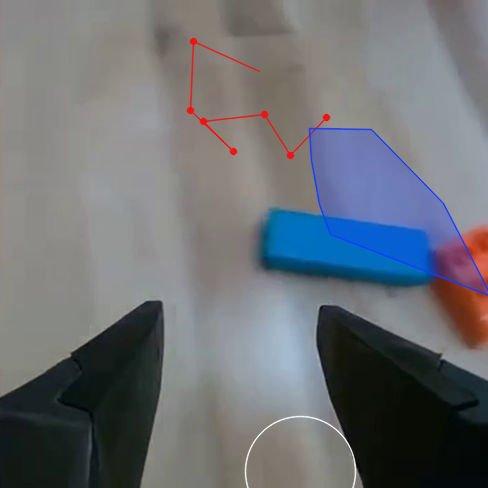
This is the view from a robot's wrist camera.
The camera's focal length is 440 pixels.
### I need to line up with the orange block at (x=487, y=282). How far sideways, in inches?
Right: 4.5 inches

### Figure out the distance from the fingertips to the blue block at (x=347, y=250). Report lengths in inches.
4.1 inches

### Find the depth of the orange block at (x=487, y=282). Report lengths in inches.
7.5 inches

